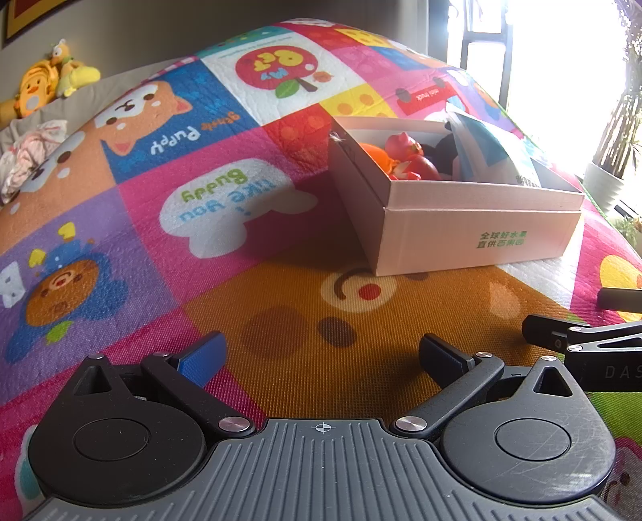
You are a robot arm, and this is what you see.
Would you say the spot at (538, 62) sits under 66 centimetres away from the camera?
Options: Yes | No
No
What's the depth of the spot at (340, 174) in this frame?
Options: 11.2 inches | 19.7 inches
11.2 inches
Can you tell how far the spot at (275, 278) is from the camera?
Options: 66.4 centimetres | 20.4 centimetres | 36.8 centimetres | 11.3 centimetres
20.4 centimetres
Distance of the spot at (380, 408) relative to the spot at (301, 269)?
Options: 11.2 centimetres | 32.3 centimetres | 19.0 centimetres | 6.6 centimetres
11.2 centimetres
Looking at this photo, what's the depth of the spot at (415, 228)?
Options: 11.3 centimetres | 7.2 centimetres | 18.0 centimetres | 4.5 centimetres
18.0 centimetres
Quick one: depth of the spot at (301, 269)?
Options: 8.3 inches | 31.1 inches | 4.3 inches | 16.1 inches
8.3 inches
